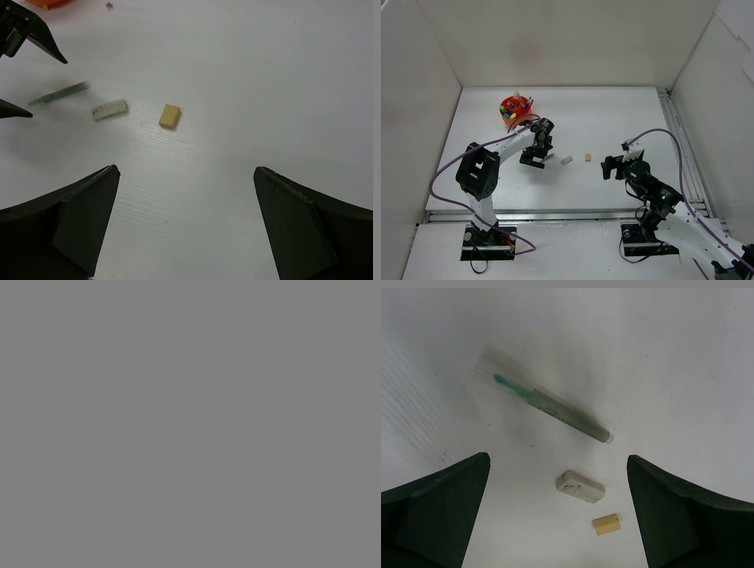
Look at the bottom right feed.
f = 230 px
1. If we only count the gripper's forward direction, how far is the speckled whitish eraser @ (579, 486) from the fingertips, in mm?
18 millimetres
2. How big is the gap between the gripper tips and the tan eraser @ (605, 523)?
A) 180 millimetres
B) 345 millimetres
A) 180 millimetres
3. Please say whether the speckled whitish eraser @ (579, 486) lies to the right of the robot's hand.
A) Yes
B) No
A) Yes
